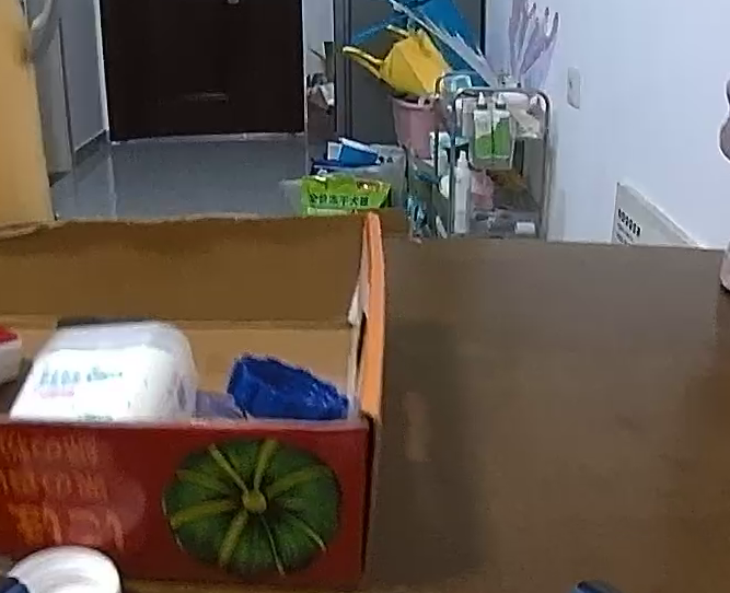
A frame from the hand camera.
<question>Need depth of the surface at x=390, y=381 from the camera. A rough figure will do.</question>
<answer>42 centimeters.</answer>
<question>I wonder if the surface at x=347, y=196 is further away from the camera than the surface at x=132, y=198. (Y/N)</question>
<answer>N.</answer>
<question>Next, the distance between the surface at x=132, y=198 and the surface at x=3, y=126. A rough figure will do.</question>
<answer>318 centimeters.</answer>
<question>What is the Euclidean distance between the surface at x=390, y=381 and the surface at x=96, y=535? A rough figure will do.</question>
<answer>19 centimeters.</answer>
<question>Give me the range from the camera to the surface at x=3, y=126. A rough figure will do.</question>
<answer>50 centimeters.</answer>
